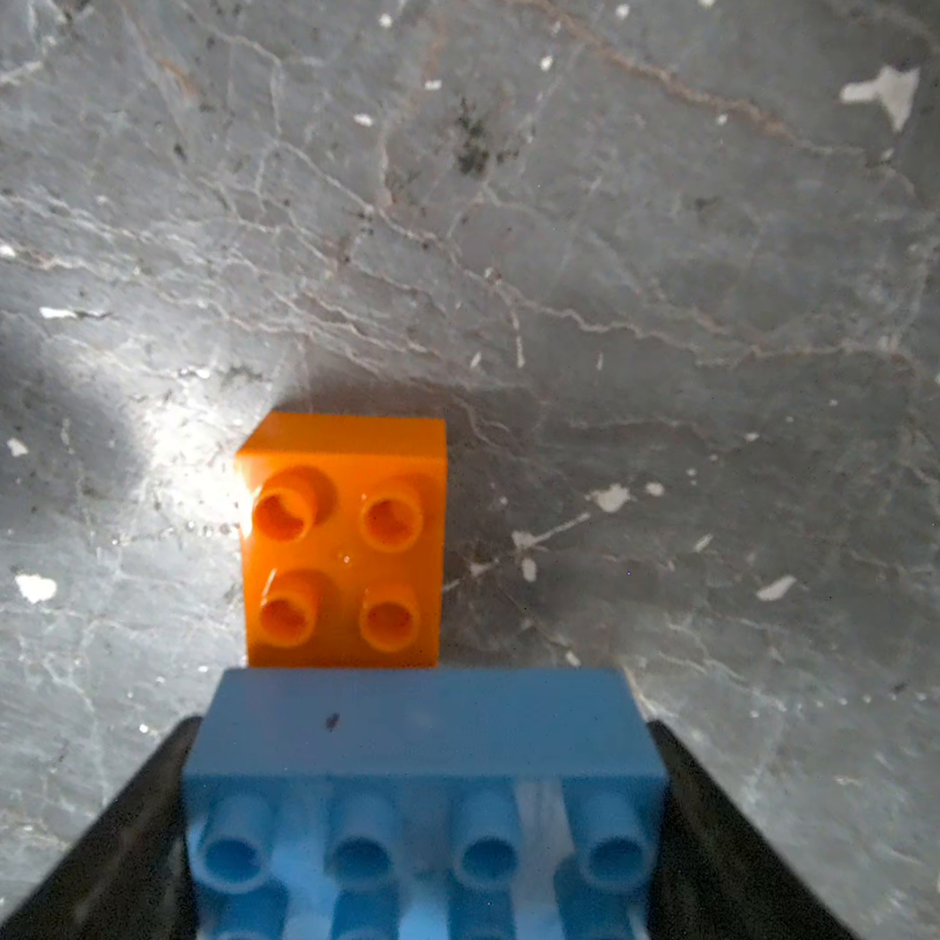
Operator: What forward advance puts the fingertips level with the small orange lego brick at pixel (345, 480)?
Robot: 1.3 centimetres
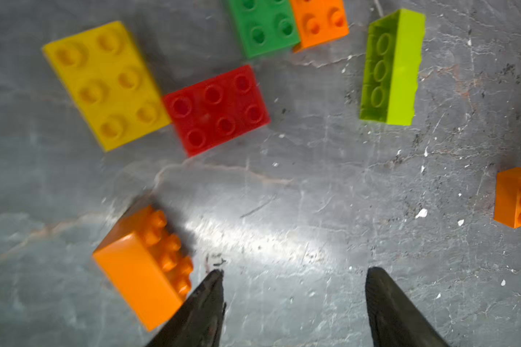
Operator: What forward advance puts the fingertips level with the orange brick at pixel (136, 255)?
Robot: 2.0 centimetres
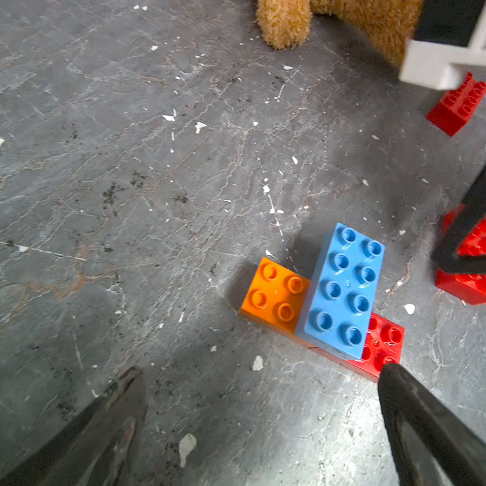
Operator: What forward advance puts the fingertips level with the orange brick at pixel (272, 302)?
Robot: 6.1 centimetres
